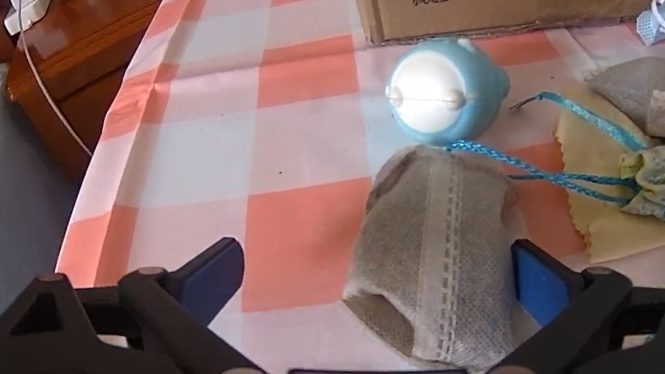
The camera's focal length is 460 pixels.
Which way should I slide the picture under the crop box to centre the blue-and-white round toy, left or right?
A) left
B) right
A

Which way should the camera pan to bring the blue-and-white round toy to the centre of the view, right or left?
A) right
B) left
A

